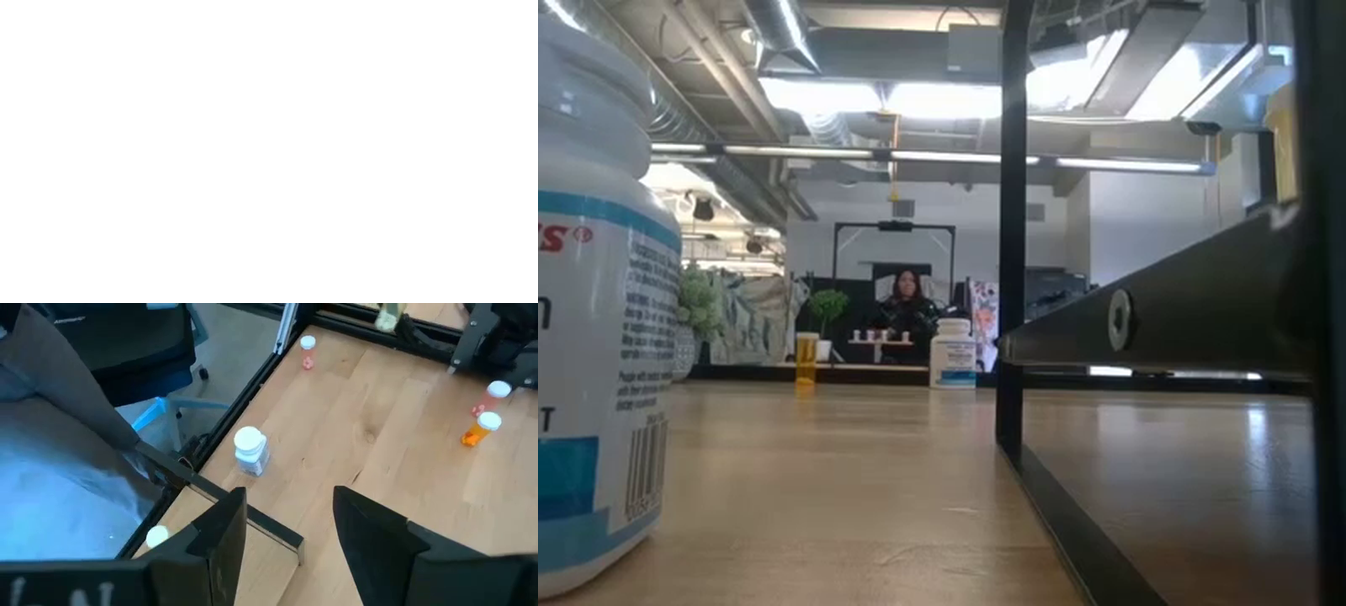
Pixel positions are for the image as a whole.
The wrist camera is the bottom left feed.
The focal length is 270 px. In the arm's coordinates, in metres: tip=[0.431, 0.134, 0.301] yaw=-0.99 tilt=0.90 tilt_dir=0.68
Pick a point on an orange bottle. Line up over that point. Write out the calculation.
Orange bottle: at (481, 429)
Spot straight below the gripper: (304, 578)
Gap right in the picture ≈ 0.268 m
Gap up in the picture ≈ 0.186 m
Picture right, in the arm's axes = (cos(yaw), sin(yaw)) = (cos(-0.99), sin(-0.99)) = (0.549, -0.836)
Picture up, in the arm's axes = (-sin(yaw), cos(yaw)) = (0.836, 0.549)
Move = gap right · picture right + gap up · picture up = 0.268 · (0.549, -0.836) + 0.186 · (0.836, 0.549) = (0.303, -0.122) m
New position = tip + move = (0.431, 0.134) + (0.303, -0.122) = (0.734, 0.012) m
Length of the move = √(0.303² + (-0.122)²) = 0.327 m
Already lined up (within 0.02 m)? 0.327 ≥ 0.02, so no
